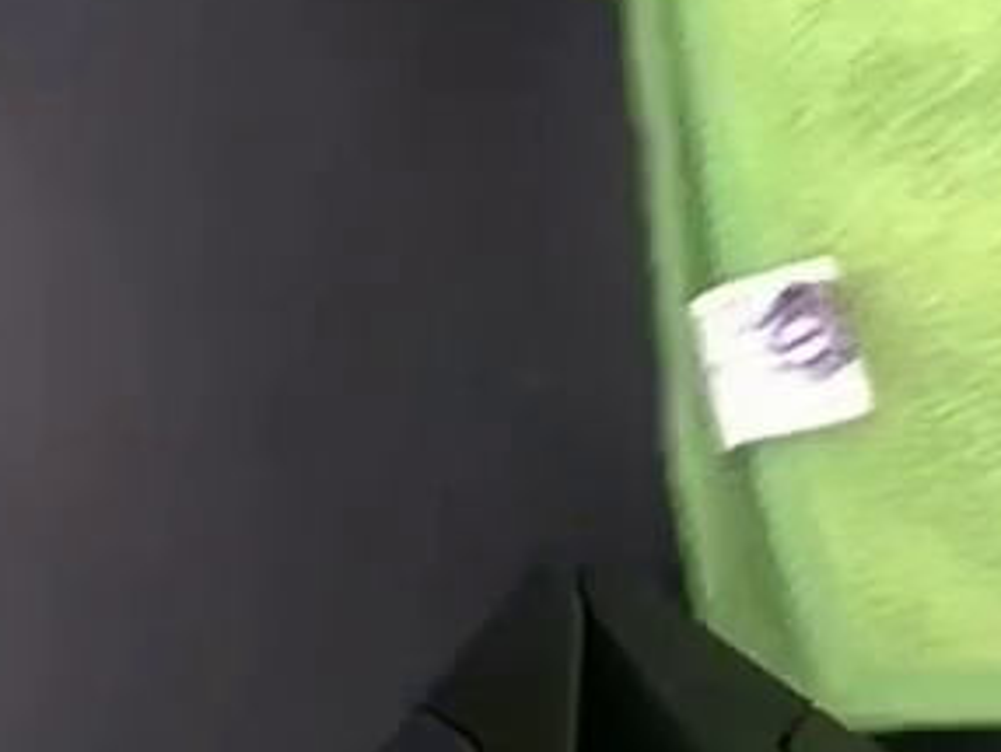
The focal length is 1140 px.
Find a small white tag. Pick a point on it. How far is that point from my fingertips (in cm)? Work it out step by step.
Where the fingertips would meet: at (567, 607), depth ≈ 10.9 cm
Small white tag: at (778, 351), depth ≈ 15.7 cm
Forward = object depth − fingertip depth = 15.7 − 10.9 = 4.8 cm
Right of the fingertips ≈ 3.4 cm
Down from the fingertips ≈ -2.7 cm
Straight-line distance = √(forward² + right² + down²) = √(4.8² + 3.4² + (-2.7)²) = 6.5 cm
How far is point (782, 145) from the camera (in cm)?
16.2
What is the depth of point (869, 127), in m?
0.158
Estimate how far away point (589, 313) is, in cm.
17.0
